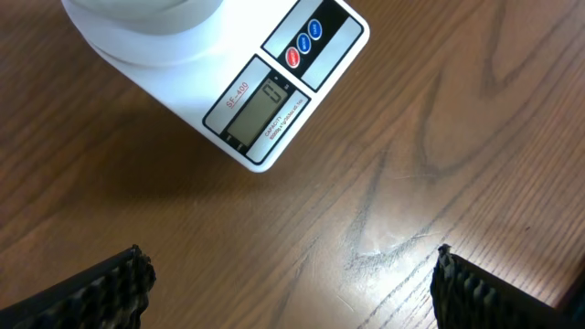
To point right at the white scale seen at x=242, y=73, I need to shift four centimetres left and four centimetres up.
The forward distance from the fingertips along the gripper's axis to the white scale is sixteen centimetres.
